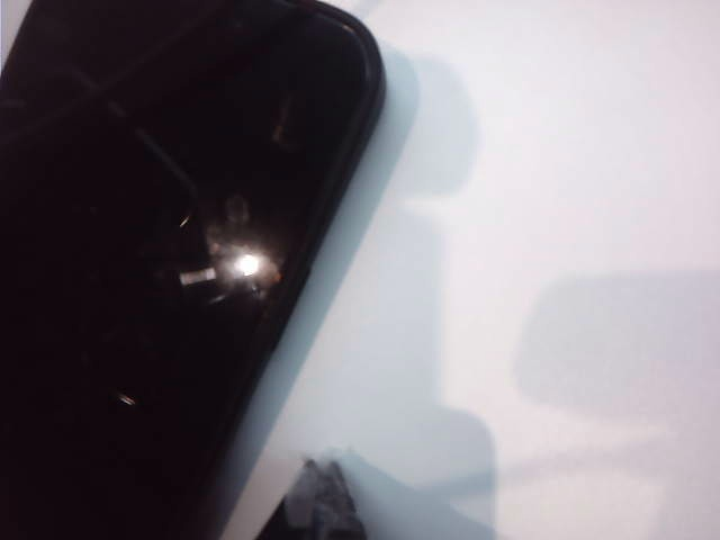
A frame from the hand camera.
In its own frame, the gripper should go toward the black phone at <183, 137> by 3.0 cm left and 4.9 cm up.
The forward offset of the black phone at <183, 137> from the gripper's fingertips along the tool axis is 4.3 cm.
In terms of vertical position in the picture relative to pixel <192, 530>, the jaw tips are further up.
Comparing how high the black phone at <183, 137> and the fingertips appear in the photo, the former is higher.
